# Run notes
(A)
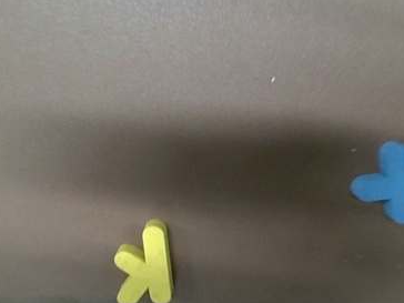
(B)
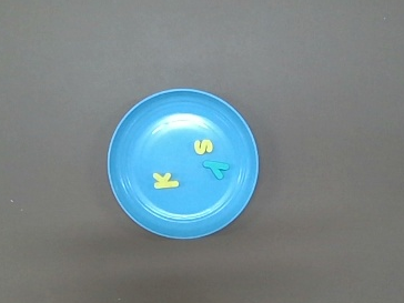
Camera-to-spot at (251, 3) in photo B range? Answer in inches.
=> 22.9 inches
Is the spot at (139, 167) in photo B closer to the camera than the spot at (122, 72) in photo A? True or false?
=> false
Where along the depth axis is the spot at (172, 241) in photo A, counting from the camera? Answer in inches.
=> 6.8 inches
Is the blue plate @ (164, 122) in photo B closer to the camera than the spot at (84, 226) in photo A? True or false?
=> false
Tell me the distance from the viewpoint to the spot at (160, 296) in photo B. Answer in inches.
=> 23.5 inches
